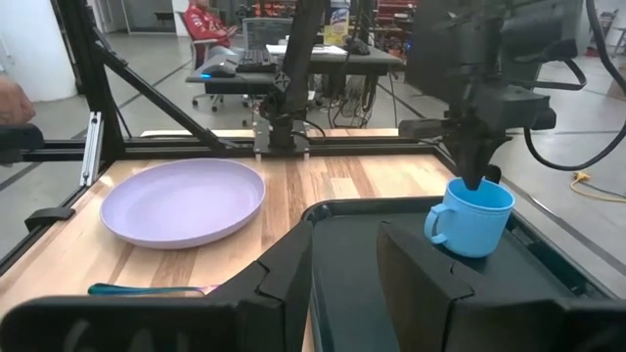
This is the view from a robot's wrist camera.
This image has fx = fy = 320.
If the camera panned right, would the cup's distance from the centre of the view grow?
no
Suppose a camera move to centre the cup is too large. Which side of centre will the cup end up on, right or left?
left
